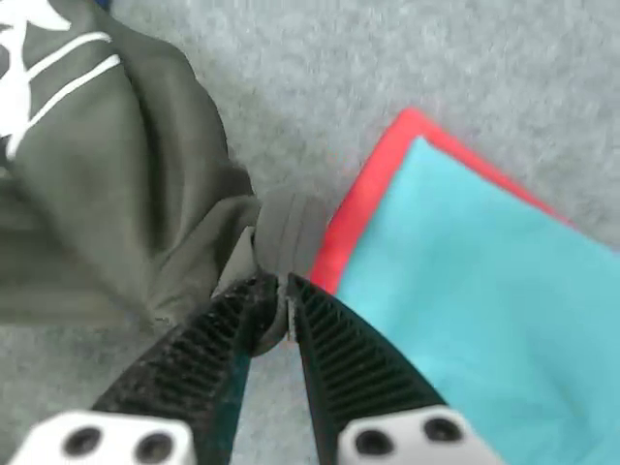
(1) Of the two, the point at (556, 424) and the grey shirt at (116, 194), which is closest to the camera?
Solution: Pretty sure it's the grey shirt at (116, 194).
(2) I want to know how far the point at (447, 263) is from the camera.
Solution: Roughly 22.4 cm from the viewpoint.
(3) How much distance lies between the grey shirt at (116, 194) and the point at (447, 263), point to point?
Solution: The distance is about 15.8 cm.
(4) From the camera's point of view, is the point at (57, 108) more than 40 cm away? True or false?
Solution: false
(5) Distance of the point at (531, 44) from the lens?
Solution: Around 27.8 cm.
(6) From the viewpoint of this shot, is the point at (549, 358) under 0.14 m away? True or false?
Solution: false
